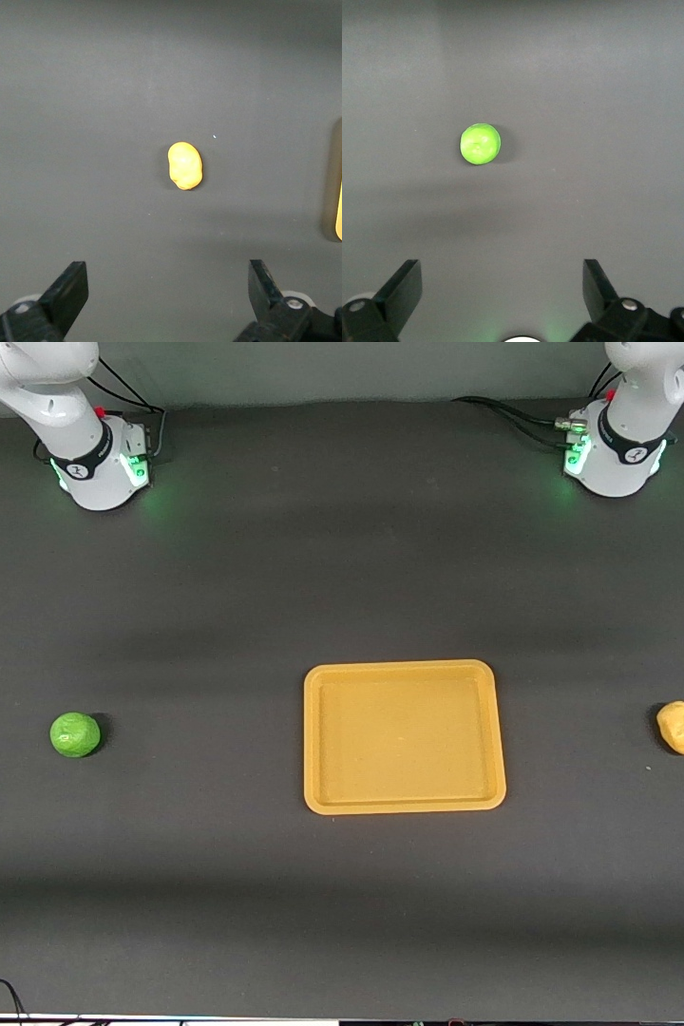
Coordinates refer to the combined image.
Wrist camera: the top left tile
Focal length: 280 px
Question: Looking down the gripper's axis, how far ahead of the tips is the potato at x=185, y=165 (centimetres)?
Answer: Roughly 37.3 centimetres ahead of the tips.

